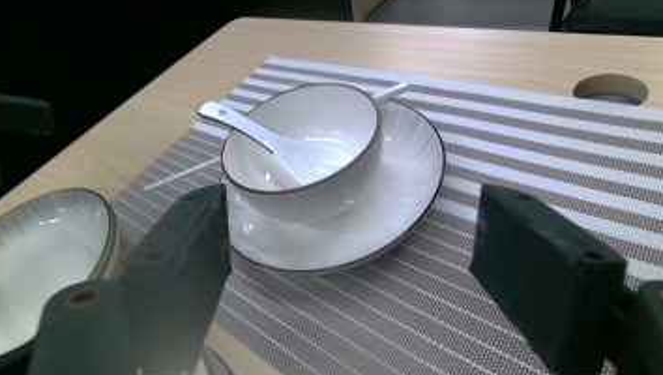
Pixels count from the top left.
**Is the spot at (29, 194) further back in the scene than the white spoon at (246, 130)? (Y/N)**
Y

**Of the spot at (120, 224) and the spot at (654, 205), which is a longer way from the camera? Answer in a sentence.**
The spot at (120, 224) is farther.

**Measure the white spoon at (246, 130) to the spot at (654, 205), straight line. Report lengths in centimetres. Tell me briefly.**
27.3 cm or so.

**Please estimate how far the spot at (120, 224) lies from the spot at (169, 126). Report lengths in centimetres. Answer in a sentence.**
My estimate is 15.0 cm.

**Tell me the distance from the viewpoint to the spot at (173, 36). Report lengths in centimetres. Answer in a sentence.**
I'd estimate 146.2 cm.

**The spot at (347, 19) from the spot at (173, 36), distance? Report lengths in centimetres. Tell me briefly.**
Around 64.4 cm, point to point.

